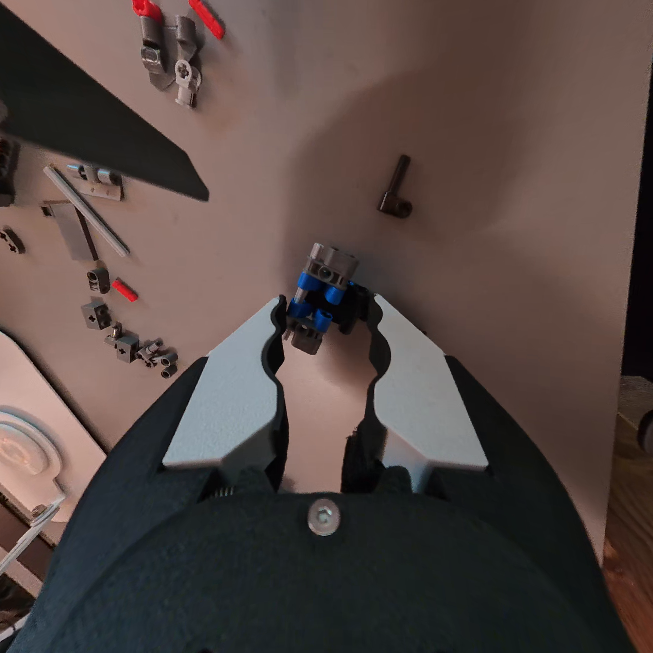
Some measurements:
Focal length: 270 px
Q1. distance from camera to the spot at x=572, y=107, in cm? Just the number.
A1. 10.8

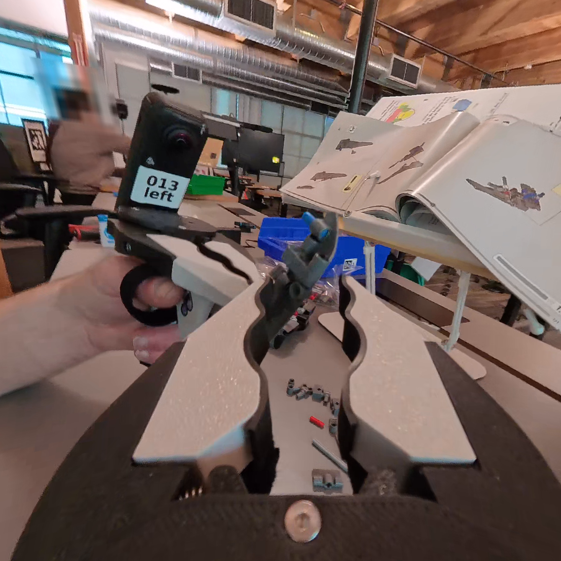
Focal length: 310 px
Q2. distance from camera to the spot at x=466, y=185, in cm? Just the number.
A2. 32.4

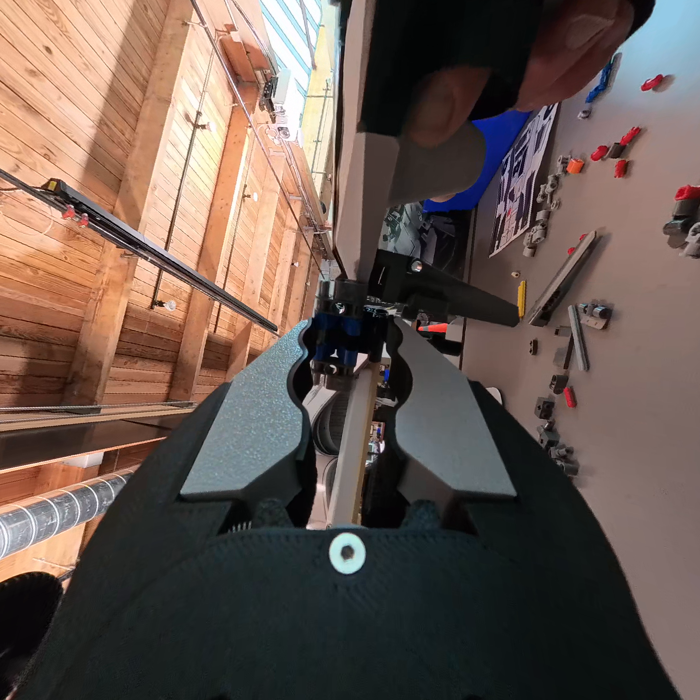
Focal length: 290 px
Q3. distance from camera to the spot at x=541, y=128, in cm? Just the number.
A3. 32.3

